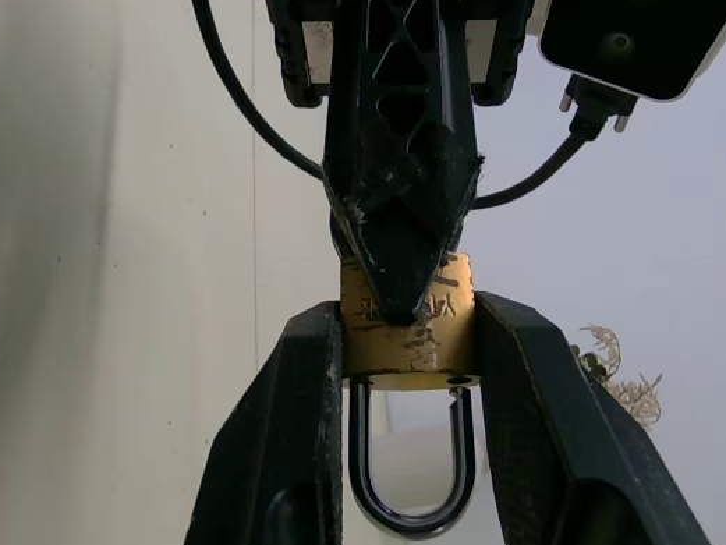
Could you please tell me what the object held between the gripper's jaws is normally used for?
Locking or securing things
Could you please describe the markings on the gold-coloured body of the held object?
It has dark smudges and streaks, along with some lettering that appears upside down.
If I'm looking through this camera, how far away is point 379,287 in millimetres? Leave out the unit.
93
Say how far point 127,181 is from the brass padlock at 408,339. [millimetres] Leave out the unit.
235
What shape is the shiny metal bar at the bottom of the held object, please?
It is shaped like a letter U.
Which lies at the greater depth: point 211,307 or the brass padlock at 408,339?
point 211,307
From this vantage point, how far off is point 251,240 in millimetres? Leave out the unit.
395
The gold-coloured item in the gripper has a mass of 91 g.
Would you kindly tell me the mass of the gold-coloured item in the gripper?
91 g
